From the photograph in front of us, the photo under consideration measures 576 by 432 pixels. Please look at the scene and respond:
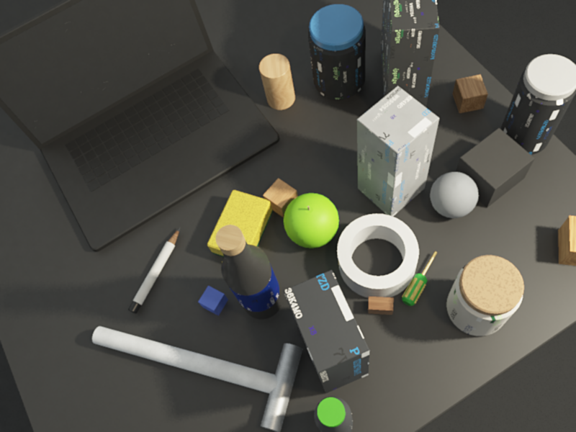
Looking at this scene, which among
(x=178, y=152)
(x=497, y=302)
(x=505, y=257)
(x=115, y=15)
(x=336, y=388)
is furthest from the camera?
(x=178, y=152)

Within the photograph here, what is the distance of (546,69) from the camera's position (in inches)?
29.82

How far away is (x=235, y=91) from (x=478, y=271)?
1.685 ft

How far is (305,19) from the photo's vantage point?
3.429ft

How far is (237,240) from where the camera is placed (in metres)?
0.619

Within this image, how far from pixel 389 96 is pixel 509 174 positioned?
0.712 ft

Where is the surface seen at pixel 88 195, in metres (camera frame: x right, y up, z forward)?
(-0.324, 0.033, 0.926)

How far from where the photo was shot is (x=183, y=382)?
0.792 metres

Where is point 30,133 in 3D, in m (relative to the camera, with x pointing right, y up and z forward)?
(-0.426, 0.136, 0.944)

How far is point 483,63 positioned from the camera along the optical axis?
1.795 m

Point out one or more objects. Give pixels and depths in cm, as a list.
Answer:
- jar [484,295]: 68.4 cm
- ball [453,194]: 79.5 cm
- bottle [248,273]: 67.4 cm
- laptop [127,108]: 99.2 cm

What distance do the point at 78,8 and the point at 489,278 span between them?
26.87 inches

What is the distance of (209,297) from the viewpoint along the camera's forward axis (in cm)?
81.1

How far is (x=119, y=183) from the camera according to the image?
3.045 ft

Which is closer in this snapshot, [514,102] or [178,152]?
[514,102]

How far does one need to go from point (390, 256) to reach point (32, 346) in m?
0.543

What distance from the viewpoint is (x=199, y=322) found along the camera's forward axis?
32.52 inches

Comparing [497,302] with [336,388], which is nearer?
[497,302]
